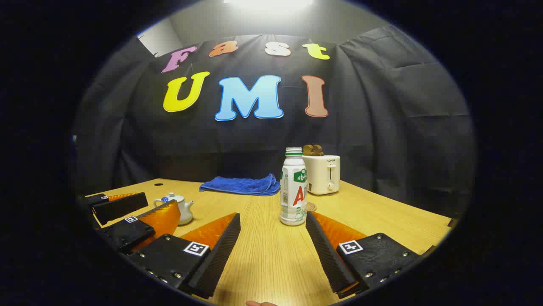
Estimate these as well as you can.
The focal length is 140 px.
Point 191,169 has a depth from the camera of 66.0 centimetres.
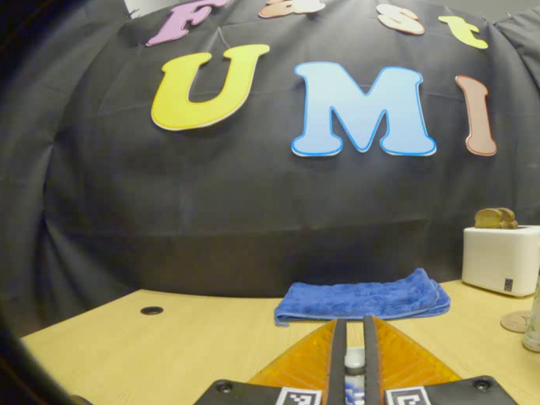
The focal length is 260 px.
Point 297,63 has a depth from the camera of 62.1 centimetres.
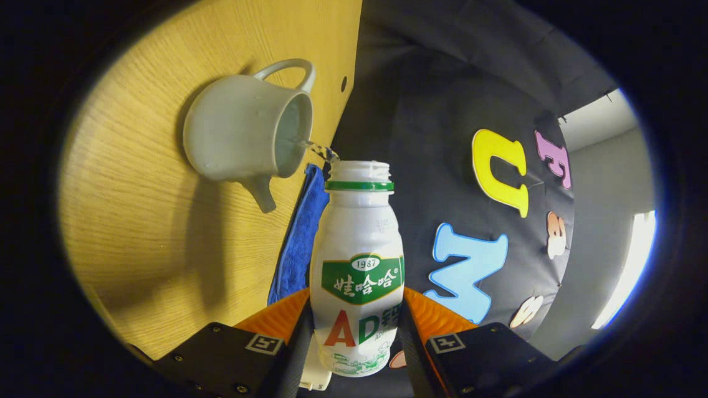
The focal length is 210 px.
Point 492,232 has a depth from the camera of 49.4 centimetres.
